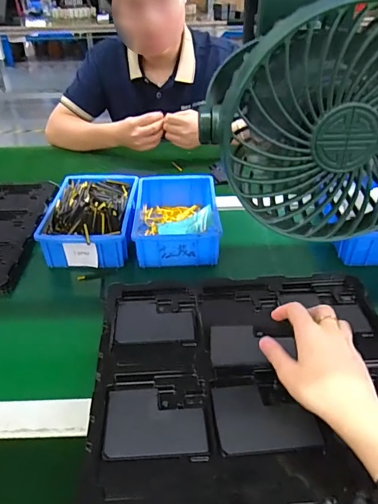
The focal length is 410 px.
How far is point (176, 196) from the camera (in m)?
0.67
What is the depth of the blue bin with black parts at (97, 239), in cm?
70.7
